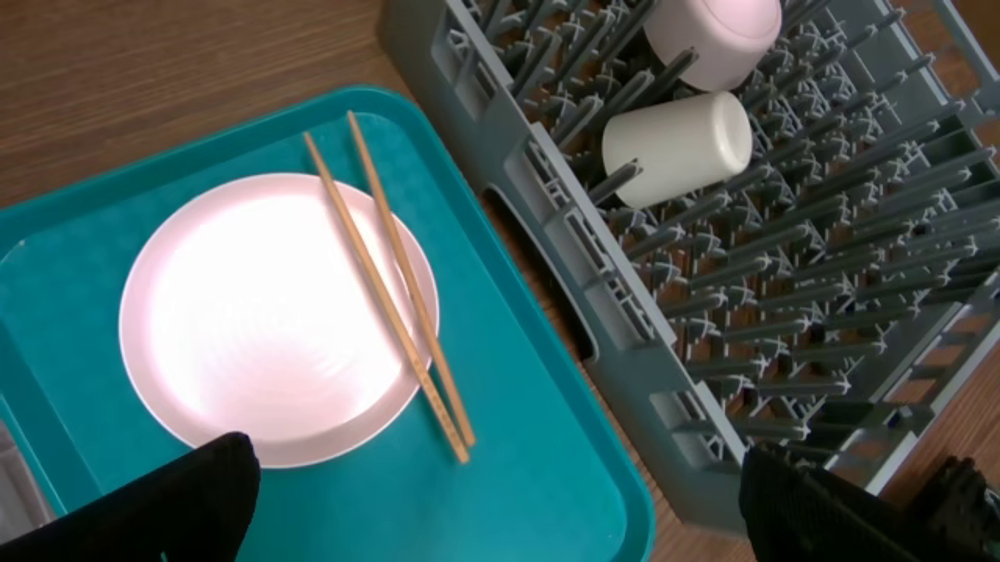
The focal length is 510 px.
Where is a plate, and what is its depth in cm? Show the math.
Position in the image: (261, 353)
Endpoints: (189, 203), (313, 463)
Span in pixels = √((313 − 189)² + (463 − 203)²) = 288 px
True span ≈ 17.9 cm
Depth = focal length × true span ÷ span in pixels = 510 × 17.9 ÷ 288 = 31.7 cm
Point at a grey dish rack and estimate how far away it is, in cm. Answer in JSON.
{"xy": [783, 297], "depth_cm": 43.2}
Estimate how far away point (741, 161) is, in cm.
34.1
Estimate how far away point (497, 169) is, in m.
0.36
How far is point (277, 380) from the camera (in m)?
0.32
